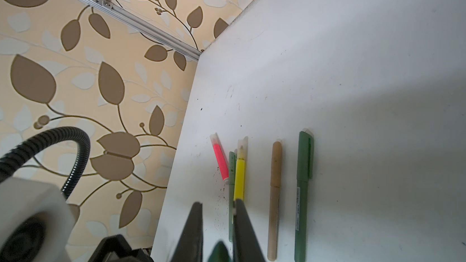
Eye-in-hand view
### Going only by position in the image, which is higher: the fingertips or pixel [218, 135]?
Pixel [218, 135]

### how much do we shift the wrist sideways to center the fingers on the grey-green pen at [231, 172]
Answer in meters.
Right by 0.031m

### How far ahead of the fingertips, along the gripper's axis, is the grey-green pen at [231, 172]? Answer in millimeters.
~202mm

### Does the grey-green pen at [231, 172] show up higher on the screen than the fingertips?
Yes

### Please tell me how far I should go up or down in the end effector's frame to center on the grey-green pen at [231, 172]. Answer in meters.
Down by 0.172m

